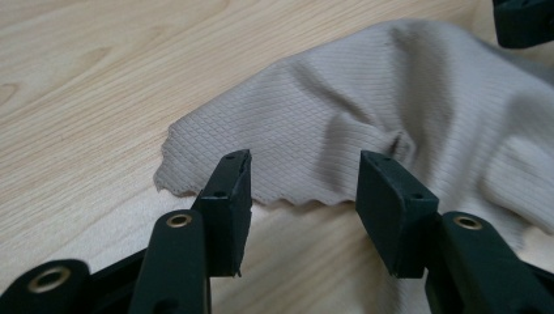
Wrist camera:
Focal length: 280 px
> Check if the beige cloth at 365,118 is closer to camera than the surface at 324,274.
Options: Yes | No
No
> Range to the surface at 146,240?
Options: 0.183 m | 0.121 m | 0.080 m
0.121 m
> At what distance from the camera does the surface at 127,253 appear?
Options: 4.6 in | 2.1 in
4.6 in
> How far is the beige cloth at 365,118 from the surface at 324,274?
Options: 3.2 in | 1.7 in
3.2 in
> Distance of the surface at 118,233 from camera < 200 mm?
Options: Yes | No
Yes
